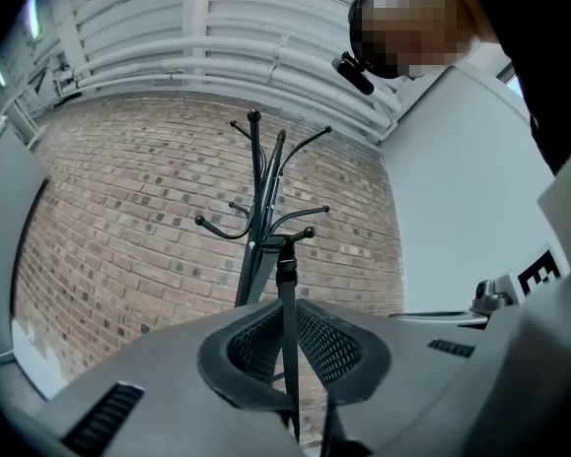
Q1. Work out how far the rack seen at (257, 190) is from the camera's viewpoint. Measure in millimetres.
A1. 291

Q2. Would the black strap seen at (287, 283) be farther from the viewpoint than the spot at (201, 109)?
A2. No

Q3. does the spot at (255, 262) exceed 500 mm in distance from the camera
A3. No

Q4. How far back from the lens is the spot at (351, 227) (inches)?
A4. 31.5

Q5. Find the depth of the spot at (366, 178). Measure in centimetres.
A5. 99.9

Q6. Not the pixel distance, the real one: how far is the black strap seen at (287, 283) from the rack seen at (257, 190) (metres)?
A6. 0.189

